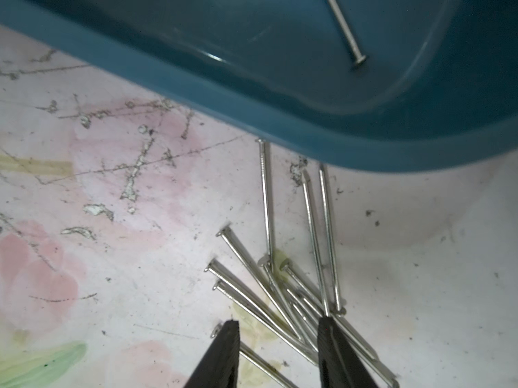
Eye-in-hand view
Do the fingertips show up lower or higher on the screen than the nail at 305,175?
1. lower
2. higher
1
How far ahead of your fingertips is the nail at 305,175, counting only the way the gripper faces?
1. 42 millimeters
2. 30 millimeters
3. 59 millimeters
1
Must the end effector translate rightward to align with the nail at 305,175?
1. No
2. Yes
2
